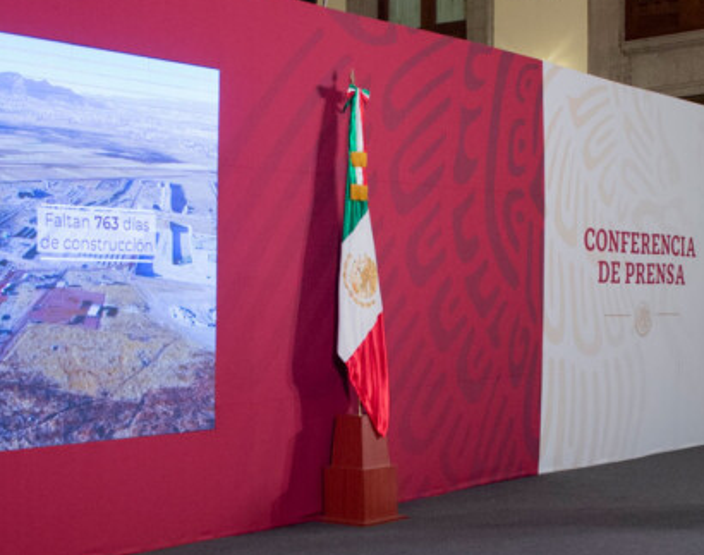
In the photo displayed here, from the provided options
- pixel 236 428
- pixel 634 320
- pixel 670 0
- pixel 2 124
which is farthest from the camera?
pixel 670 0

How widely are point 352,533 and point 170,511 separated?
91cm

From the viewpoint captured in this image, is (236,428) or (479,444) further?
(479,444)

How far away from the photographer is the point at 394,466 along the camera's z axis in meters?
6.53

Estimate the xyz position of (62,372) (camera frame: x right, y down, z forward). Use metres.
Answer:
(-1.21, 0.39, 5.22)

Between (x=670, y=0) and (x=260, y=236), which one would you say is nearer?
(x=260, y=236)

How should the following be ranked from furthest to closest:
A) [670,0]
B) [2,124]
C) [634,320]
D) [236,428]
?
[670,0] > [634,320] > [236,428] > [2,124]

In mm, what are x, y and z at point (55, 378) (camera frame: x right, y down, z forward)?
(-1230, 421, 5187)

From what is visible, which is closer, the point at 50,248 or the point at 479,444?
the point at 50,248

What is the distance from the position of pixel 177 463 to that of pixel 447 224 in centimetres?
240

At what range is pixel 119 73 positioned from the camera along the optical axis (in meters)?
5.45

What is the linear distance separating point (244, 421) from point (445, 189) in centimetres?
207

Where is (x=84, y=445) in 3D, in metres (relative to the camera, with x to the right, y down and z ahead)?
(-1.14, 0.72, 5.31)

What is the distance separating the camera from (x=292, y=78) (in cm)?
632

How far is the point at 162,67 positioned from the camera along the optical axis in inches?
222

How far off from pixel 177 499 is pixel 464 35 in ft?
26.2

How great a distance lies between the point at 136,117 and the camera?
216 inches

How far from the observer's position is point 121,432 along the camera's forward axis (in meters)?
5.45

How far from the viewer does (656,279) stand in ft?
30.2

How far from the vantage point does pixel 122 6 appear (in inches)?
217

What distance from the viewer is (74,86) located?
526 centimetres

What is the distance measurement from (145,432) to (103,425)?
23cm

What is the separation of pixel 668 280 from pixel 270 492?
4.35m
